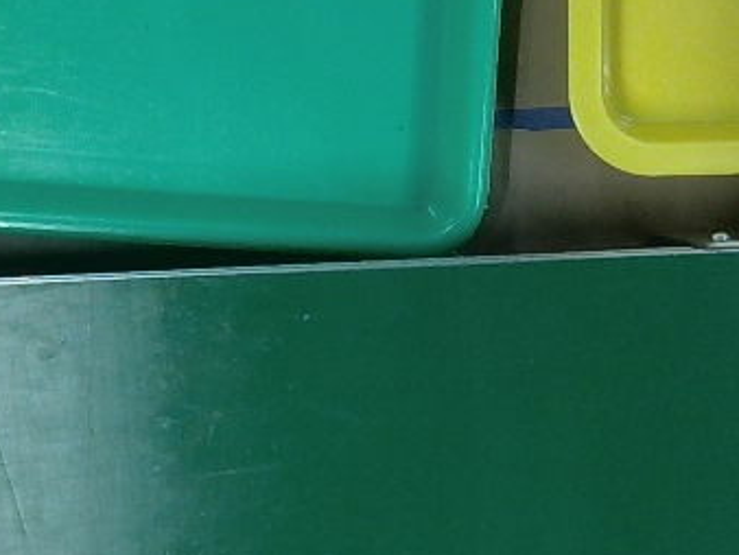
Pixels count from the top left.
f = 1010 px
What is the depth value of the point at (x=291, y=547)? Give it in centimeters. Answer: Around 40.6 centimeters
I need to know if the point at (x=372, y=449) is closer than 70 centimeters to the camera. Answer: Yes
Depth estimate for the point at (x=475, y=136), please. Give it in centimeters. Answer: Around 43.0 centimeters
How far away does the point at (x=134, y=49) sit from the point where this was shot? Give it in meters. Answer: Around 0.449 meters
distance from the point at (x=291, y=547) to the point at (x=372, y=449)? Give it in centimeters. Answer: Around 5.1 centimeters
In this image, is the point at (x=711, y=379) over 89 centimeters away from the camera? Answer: No
